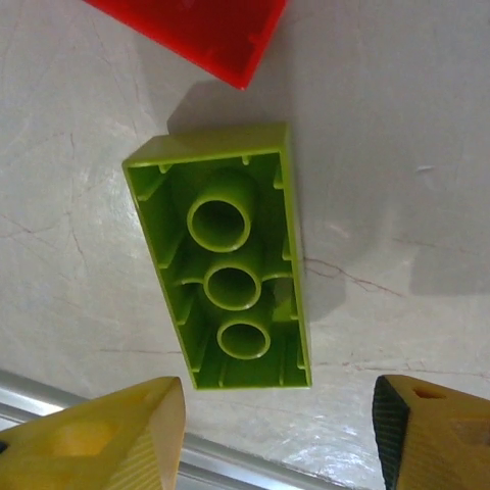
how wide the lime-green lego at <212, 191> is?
Roughly 3.3 cm
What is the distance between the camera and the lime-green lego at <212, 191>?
Roughly 8.5 cm
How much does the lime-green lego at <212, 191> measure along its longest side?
Roughly 6.6 cm
